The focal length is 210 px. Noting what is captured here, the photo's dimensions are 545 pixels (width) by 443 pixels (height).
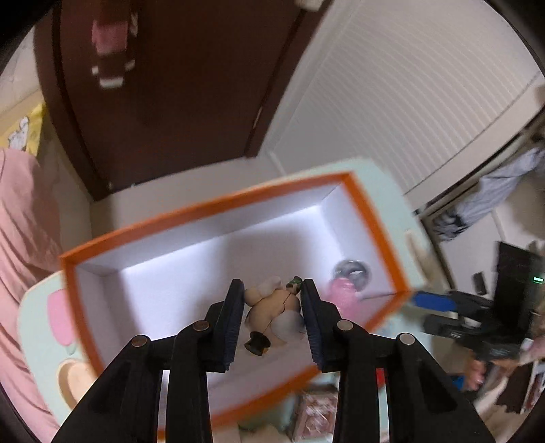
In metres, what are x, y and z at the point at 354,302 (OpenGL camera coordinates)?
(0.080, -0.068, -0.185)

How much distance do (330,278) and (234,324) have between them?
138mm

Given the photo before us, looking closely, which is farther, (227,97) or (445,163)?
(227,97)

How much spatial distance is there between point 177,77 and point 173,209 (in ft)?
1.691

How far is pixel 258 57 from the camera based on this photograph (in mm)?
494

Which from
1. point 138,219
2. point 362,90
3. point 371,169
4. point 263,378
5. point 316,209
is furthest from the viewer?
point 138,219

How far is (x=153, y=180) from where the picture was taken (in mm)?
802

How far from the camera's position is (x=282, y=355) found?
0.161m

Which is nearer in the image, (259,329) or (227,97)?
(259,329)

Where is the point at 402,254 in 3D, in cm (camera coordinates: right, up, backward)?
(19.2, -3.3, -26.6)

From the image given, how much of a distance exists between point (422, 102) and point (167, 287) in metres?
0.597

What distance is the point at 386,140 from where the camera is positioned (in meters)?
0.471

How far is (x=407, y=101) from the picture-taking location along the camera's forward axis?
14.47 inches

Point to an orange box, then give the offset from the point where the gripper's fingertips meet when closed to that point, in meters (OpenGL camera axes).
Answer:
(371,218), offset (0.089, 0.047, -0.044)

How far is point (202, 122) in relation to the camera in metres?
0.665

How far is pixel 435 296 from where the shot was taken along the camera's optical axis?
0.176 meters

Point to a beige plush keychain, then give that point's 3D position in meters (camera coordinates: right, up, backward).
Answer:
(268,305), at (-0.002, -0.041, -0.112)

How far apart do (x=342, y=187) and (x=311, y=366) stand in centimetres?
15.8

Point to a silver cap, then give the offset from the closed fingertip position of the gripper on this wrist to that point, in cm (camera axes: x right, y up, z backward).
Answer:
[356,272], offset (8.0, -0.4, -5.8)

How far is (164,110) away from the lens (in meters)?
0.528
